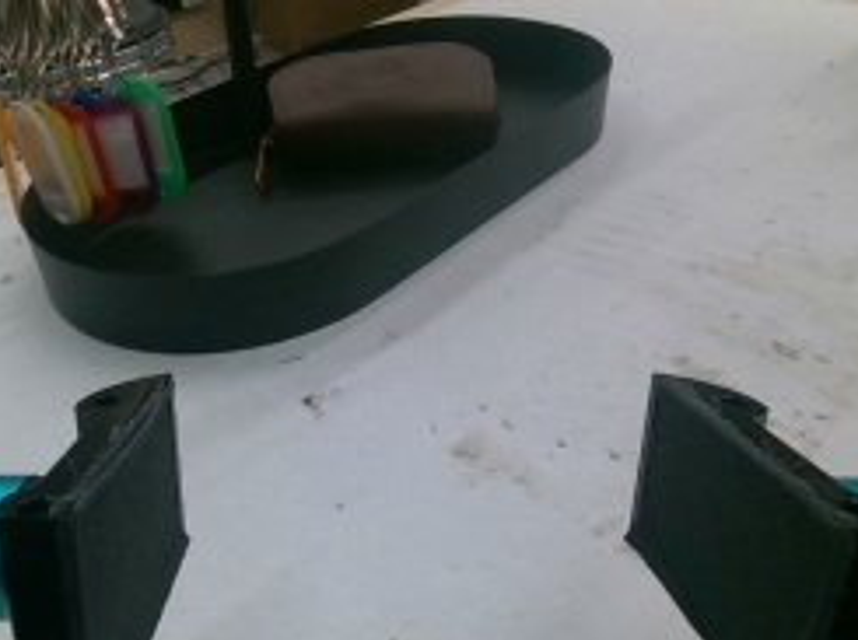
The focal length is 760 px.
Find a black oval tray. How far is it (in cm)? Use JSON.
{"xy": [253, 246], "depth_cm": 30.8}
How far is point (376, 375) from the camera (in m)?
0.24
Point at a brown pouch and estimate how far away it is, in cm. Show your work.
Position in the image: (390, 106)
Edges: (271, 123), (496, 94)
Size in the image = sqrt((496 - 271)^2 + (123 - 94)^2) = 227 px
Physical size: about 10.2 cm
Distance from the camera = focal length * physical size / size in the image = 760 * 10.2 / 227 = 34.1 cm
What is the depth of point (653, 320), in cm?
24.9
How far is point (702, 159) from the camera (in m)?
0.33
